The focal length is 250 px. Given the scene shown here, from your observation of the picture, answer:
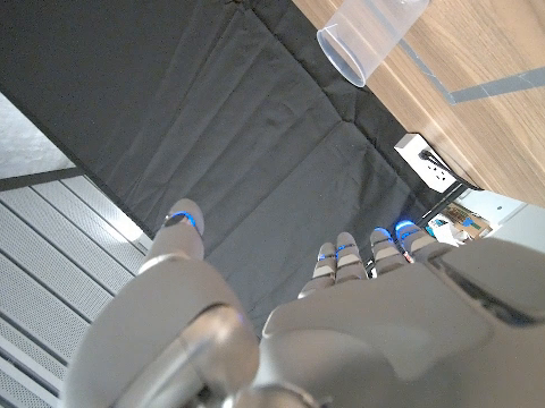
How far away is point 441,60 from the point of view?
0.318 m

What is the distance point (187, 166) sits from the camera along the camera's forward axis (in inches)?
34.17

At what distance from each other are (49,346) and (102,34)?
3.842 ft

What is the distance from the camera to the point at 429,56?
1.092 feet

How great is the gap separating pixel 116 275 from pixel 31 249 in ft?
1.337

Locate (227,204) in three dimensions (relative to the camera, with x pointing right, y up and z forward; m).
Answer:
(-0.153, -0.004, 0.870)

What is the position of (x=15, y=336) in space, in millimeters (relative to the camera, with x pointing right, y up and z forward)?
(-1057, -503, 1048)

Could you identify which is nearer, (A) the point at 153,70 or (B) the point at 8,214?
(A) the point at 153,70

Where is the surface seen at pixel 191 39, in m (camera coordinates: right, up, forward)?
(-0.231, 0.433, 0.751)

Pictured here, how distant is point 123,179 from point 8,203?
1.013 metres

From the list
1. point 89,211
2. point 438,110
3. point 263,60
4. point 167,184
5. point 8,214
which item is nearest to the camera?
point 438,110

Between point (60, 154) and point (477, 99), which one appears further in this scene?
point (60, 154)

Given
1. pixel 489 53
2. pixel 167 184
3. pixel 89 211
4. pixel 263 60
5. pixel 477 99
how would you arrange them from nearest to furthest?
1. pixel 489 53
2. pixel 477 99
3. pixel 263 60
4. pixel 167 184
5. pixel 89 211

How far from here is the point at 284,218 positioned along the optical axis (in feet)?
2.700

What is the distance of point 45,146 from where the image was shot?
62.43 inches

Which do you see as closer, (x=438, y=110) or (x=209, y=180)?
(x=438, y=110)

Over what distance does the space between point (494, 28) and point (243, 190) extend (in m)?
0.692

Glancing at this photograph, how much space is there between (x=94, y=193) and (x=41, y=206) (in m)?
0.368

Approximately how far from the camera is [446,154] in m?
0.532

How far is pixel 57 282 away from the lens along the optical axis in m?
1.295

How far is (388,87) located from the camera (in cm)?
51.6

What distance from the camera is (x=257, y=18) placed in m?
0.694

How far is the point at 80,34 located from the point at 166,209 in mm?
560
